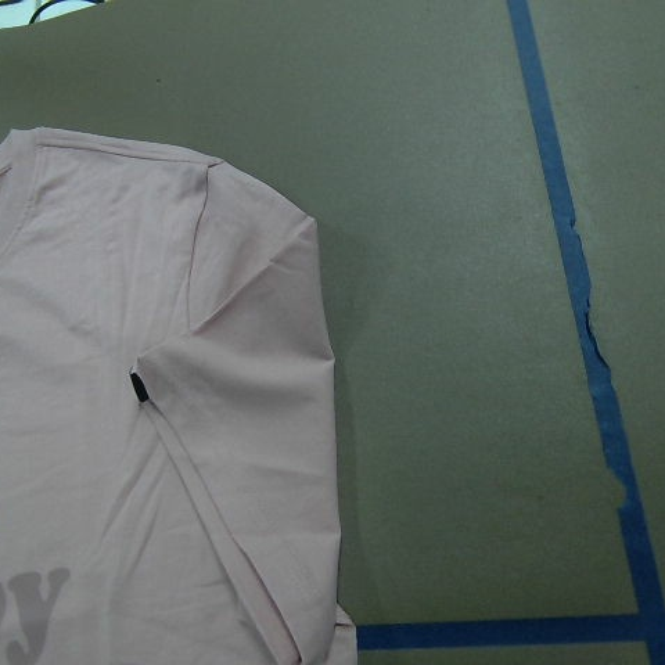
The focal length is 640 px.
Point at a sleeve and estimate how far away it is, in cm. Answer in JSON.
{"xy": [237, 391], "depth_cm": 32.0}
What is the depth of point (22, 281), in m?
0.39
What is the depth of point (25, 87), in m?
0.43
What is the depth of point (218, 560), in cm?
30.2
